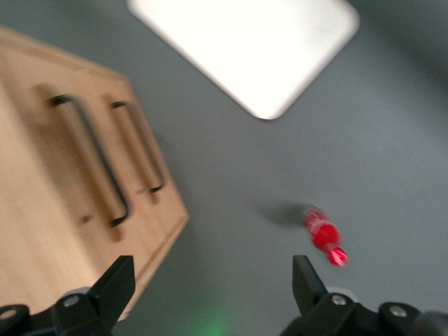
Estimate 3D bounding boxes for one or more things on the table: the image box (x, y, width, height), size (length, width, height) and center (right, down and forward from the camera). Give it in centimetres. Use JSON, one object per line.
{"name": "red bottle", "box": [304, 206, 45, 61], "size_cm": [4.9, 4.2, 18.0], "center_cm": [18.7, 12.0, 51.1]}

